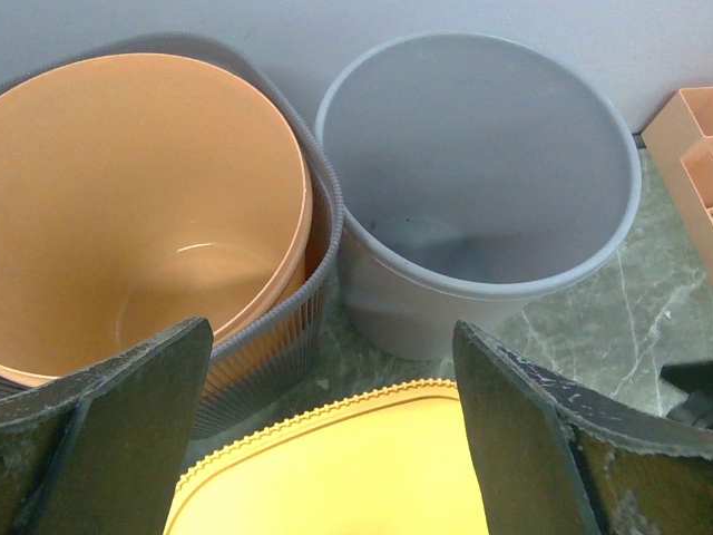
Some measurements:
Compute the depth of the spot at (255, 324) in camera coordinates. 26.0 cm.
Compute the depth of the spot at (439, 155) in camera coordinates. 51.0 cm.
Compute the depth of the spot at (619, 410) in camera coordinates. 8.1 cm.
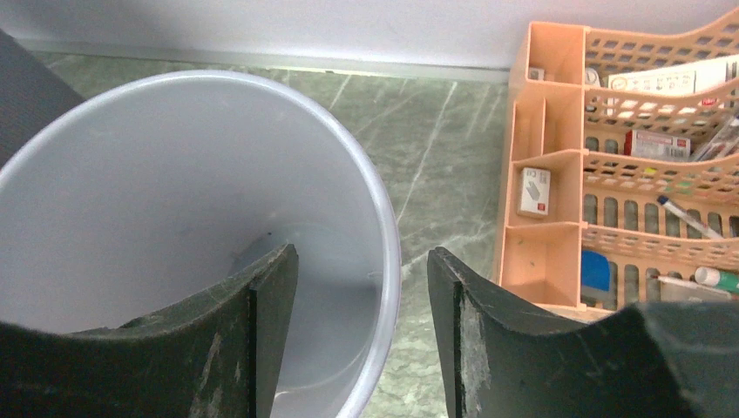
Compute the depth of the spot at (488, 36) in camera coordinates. 48.3 cm.
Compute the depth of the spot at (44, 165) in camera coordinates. 21.9 cm.
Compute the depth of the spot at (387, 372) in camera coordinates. 42.1 cm.
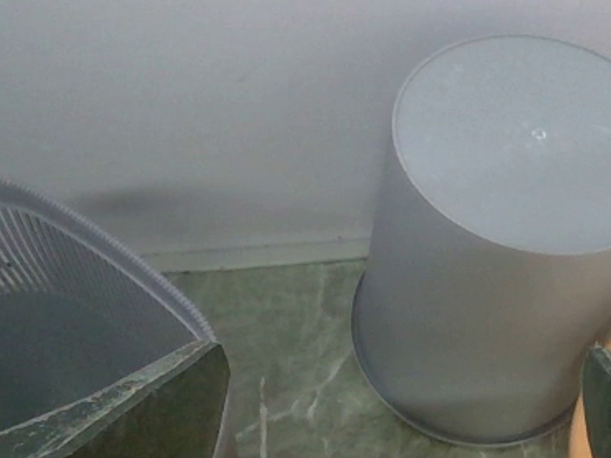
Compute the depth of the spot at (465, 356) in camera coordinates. 50.0 cm.
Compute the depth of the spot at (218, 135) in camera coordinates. 61.7 cm.
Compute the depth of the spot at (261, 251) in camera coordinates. 73.5 cm.
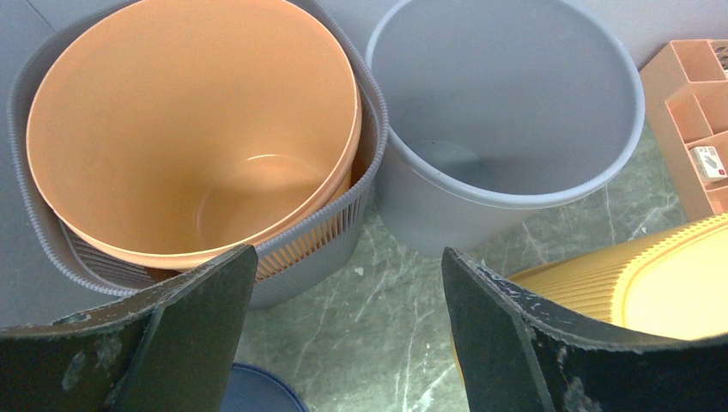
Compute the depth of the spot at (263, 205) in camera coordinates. 51.2 cm.
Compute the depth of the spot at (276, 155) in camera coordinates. 52.4 cm.
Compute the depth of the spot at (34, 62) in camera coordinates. 27.7 cm.
